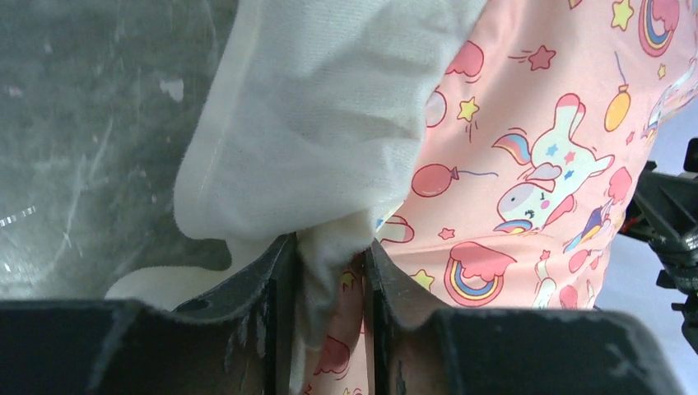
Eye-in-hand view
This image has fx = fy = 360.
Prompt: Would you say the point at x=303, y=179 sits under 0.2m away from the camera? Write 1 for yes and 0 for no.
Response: 1

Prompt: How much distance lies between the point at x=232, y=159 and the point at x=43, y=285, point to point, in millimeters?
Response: 131mm

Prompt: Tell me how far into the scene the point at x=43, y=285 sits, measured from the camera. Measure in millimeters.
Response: 177mm, roughly.

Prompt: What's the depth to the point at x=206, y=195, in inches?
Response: Depth: 5.4in.

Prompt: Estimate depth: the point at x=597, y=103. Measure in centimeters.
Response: The depth is 21.7cm.

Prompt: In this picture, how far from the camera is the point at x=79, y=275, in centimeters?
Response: Close to 18.6cm.

